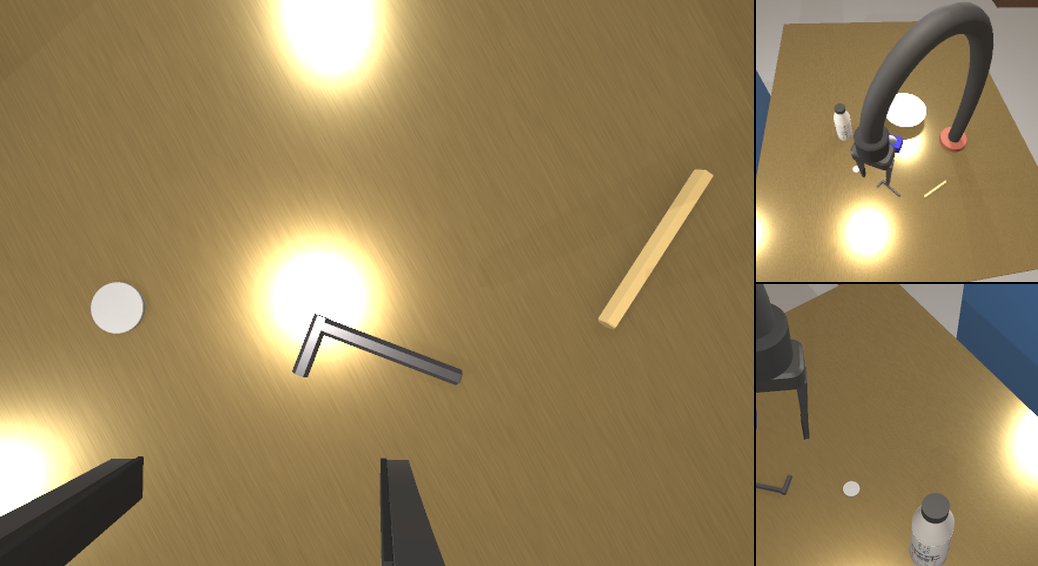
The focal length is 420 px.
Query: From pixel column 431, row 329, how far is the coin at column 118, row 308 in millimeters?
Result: About 138 mm
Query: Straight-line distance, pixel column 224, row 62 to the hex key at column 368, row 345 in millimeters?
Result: About 143 mm
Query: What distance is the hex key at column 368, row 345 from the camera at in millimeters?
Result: About 184 mm
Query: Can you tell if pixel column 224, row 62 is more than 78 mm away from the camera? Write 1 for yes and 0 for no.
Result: 1
